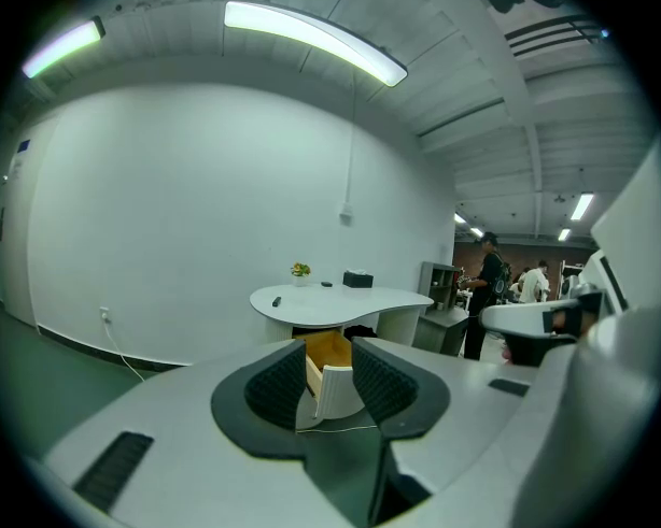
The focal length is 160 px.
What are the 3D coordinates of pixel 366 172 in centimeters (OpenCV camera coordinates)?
(31.0, -78.5, 126.1)

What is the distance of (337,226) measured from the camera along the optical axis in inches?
46.92

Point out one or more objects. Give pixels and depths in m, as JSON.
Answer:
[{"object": "drawer", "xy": [329, 348], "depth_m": 0.726}]

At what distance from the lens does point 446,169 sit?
1880 mm

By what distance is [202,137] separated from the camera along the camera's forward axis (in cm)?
70.0

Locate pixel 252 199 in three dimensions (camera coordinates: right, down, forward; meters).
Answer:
(-0.486, -0.404, 0.912)

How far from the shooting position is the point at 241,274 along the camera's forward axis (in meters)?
0.932

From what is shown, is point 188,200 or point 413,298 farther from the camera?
point 413,298

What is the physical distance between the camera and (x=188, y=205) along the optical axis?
0.743 meters

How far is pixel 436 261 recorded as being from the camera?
188.6 cm

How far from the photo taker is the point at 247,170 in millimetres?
868

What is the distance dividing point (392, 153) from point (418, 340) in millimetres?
2051

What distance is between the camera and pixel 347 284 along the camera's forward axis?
1.209m

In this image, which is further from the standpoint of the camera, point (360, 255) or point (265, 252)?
point (360, 255)

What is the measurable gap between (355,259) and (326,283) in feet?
1.125

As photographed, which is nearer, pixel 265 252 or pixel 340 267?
pixel 265 252

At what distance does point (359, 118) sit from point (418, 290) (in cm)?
189.5

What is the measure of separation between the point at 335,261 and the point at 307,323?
742mm
